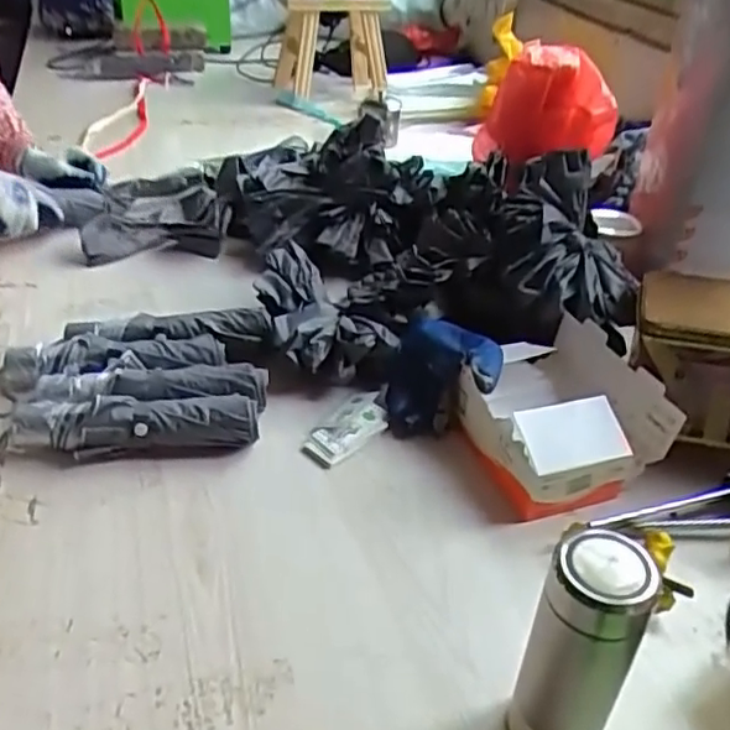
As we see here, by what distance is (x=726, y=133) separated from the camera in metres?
0.84

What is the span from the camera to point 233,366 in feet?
2.80

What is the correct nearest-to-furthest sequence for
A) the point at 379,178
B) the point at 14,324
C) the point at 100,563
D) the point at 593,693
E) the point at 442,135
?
1. the point at 593,693
2. the point at 100,563
3. the point at 14,324
4. the point at 379,178
5. the point at 442,135

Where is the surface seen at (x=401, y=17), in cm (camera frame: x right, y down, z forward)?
(13.1, -124.2, 269.3)

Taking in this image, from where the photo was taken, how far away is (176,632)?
0.62 m

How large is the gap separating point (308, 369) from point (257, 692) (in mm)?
388

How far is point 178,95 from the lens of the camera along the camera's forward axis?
6.646 ft

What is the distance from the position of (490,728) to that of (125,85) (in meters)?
1.83

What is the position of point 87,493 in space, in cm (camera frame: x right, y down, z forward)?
(-27.6, 12.7, 74.6)

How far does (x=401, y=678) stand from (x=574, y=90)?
75.7 cm

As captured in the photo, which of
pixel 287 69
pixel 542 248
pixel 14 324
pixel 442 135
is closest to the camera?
pixel 542 248

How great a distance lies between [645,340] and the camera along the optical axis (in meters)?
0.74

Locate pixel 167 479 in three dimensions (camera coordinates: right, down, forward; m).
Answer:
(-0.201, 0.117, 0.766)

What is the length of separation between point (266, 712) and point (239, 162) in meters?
1.06

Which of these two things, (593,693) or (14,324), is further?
(14,324)

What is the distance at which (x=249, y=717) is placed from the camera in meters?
0.55

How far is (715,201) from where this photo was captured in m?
0.85

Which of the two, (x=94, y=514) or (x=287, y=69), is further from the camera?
(x=287, y=69)

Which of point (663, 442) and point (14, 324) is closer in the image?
point (663, 442)

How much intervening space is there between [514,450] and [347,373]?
0.761ft

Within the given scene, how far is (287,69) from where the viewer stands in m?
2.48

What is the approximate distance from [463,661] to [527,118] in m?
0.73

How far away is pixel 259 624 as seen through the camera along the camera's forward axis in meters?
0.64
